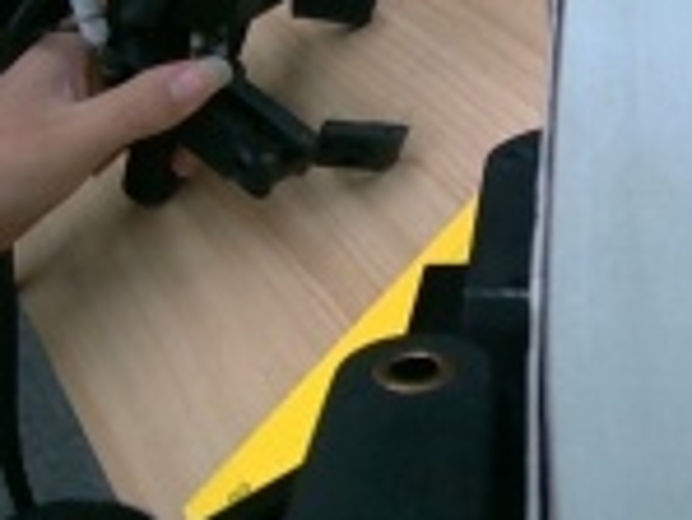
What's the z-distance of the point at column 299, row 11 from the camera?
About 50.3 cm.
How far off is the point at column 2, row 225 from whoever took this picture?
About 44.4 cm.
the point at column 220, row 44 further than 30 cm from cam
Yep.
For this image, determine the depth of the point at column 81, row 396.
About 49.4 cm.
Please tell me the depth of the point at column 85, row 276 as seen from the camera.
About 53.2 cm.
how far away is the point at column 104, row 327 from the point at column 220, row 44
About 15.0 cm.
How far would I have to move to get from the point at column 81, row 396 to the point at column 85, row 276 in a straight line?
About 6.6 cm.
